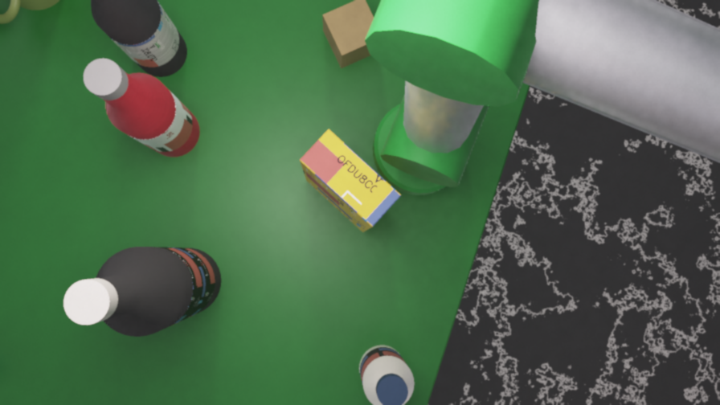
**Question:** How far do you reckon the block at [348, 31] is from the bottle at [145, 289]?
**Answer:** 36.5 centimeters

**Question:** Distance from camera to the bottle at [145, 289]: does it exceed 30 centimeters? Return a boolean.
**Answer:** true

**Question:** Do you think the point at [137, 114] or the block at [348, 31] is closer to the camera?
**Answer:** the point at [137, 114]

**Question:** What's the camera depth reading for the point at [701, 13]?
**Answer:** 159.0 centimeters

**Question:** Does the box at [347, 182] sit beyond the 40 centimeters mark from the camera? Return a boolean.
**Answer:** true

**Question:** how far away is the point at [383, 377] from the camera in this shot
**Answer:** 60.6 centimeters

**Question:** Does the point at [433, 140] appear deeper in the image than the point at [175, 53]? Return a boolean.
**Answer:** false

